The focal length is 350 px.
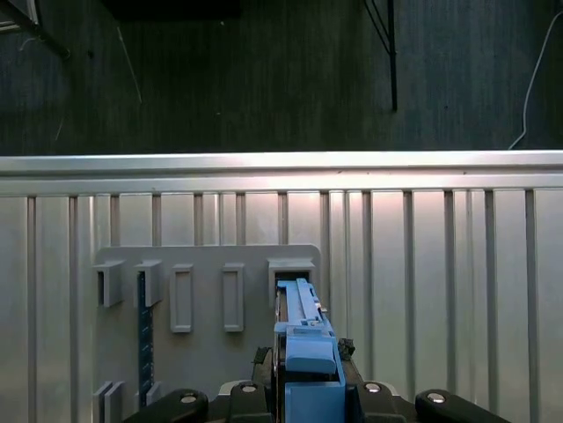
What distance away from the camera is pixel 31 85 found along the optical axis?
115.6 cm

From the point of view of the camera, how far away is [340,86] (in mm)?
1164

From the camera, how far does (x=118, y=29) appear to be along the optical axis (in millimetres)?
1161

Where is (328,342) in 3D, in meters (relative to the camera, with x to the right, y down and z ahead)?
(0.018, 0.048, 0.132)

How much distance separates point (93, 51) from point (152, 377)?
121.3cm

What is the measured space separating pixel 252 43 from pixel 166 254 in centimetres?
104.4

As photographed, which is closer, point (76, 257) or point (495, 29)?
point (76, 257)

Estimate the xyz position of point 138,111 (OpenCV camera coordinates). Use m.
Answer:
(-0.479, -0.347, 1.157)

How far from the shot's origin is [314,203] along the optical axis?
33.0 cm

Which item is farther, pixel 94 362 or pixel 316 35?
pixel 316 35

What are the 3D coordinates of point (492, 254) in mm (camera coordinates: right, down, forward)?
(202, 37, 331)

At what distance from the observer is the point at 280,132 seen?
116.0 cm

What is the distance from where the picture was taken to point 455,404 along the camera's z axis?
0.100 m

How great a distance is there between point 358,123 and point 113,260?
1002 mm

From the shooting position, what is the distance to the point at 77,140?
115.3 cm

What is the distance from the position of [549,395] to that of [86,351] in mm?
442

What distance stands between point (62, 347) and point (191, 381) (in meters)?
0.127

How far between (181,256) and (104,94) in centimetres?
107.4

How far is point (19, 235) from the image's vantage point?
1.064 feet

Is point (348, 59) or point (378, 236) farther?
point (348, 59)

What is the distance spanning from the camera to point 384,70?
3.828ft
